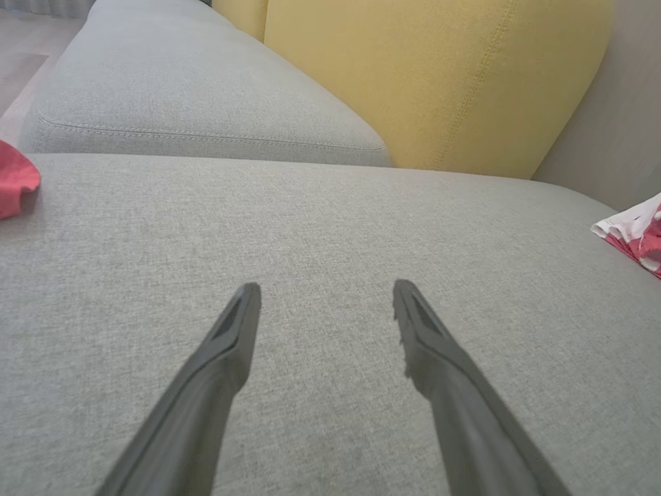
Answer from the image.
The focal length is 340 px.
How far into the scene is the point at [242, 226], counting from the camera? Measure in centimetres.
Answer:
21.5 centimetres.
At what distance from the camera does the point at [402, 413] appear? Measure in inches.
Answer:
5.5 inches.
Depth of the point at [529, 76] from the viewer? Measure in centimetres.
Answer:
54.9 centimetres.
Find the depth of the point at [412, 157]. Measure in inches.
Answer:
25.4 inches.
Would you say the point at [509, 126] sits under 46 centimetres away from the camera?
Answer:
No.
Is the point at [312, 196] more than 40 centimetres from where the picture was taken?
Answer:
No.
